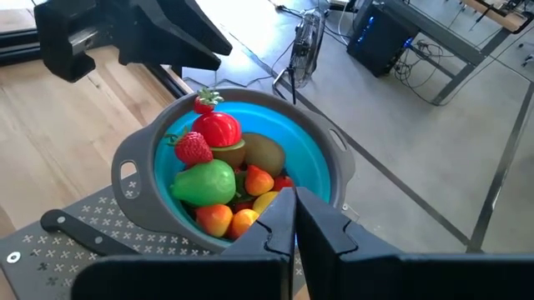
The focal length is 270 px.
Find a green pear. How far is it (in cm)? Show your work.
Pixel: (203, 187)
Endpoints: (170, 187), (235, 179)
Size in pixels = √((235 - 170)² + (187 - 179)²) = 65 px
Real size ≈ 6.2 cm
Distance = focal length × real size / size in pixels = 270 × 6.2 / 65 = 25.8 cm
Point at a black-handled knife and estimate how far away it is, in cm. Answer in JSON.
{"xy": [58, 221], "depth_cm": 24.4}
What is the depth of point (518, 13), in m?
2.220
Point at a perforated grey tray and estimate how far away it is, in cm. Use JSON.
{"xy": [45, 259], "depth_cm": 23.4}
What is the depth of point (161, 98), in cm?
56.5
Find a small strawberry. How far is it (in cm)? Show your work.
Pixel: (209, 98)
Endpoints: (193, 111), (215, 92)
Size in pixels = √((215 - 193)² + (111 - 92)²) = 29 px
Real size ≈ 3.2 cm
Distance = focal length × real size / size in pixels = 270 × 3.2 / 29 = 29.8 cm
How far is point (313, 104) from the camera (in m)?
2.146
